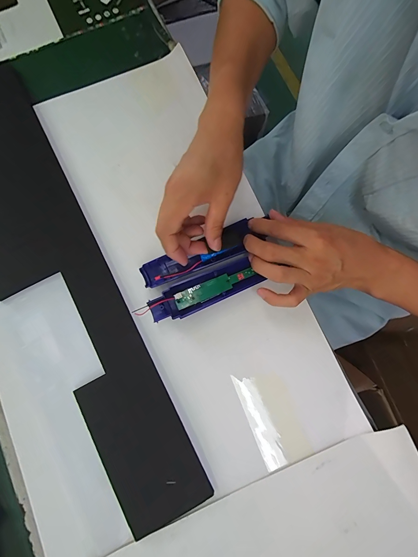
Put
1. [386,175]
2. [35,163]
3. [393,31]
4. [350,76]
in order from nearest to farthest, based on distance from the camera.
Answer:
[393,31]
[350,76]
[386,175]
[35,163]

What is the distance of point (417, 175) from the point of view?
9.99 inches

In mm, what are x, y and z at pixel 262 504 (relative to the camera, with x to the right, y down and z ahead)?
(57, 242, 300)

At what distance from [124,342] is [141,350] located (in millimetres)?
36

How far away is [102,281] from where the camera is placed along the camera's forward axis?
49.6 centimetres

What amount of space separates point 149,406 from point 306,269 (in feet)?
1.286

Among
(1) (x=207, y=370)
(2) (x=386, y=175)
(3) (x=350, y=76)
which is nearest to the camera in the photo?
(3) (x=350, y=76)

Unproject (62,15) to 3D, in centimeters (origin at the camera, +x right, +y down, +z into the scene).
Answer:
(-22.4, -40.3, 42.9)

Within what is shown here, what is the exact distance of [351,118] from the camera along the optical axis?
0.296 metres

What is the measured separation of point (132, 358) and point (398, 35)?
55.1cm

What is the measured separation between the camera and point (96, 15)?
41.5 cm

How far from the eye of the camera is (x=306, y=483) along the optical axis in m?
0.300

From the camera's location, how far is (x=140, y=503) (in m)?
0.432

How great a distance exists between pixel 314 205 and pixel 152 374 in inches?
16.19

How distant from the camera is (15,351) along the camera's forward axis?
32.4cm

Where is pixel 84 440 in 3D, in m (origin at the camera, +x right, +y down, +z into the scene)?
(-0.144, 0.187, 0.325)

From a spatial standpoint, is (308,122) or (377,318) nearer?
(308,122)

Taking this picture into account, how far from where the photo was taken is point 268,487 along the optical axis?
301 millimetres

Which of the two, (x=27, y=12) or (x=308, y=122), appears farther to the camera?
(x=27, y=12)

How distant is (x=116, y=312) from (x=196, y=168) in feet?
1.143

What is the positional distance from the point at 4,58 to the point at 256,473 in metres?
0.641

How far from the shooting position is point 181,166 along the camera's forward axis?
28.3 centimetres

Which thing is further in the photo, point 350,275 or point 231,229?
point 231,229
